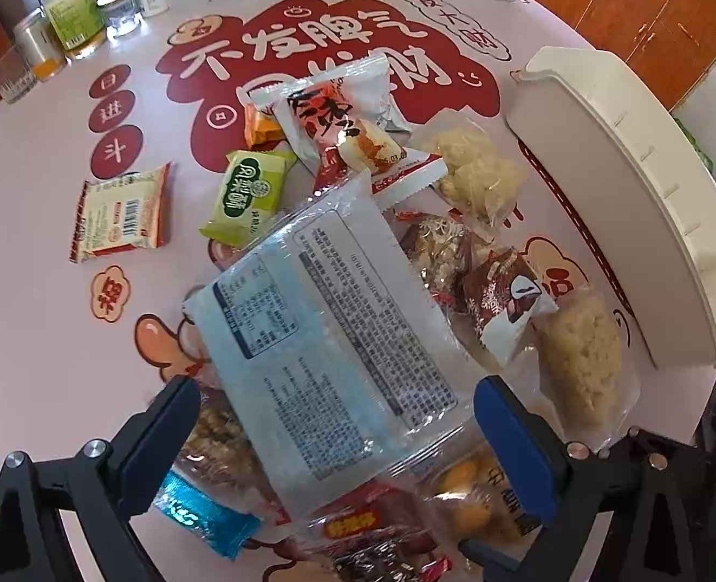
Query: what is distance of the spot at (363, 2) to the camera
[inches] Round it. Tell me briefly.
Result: The spot at (363, 2) is at a depth of 13 in.
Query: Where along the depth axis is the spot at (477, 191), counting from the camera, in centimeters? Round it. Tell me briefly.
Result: The range from the camera to the spot at (477, 191) is 21 cm.
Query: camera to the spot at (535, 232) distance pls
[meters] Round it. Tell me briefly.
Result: The distance from the camera to the spot at (535, 232) is 0.23 m.
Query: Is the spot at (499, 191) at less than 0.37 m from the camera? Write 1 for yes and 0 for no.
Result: 1
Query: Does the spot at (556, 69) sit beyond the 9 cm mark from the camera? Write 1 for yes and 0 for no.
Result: 1
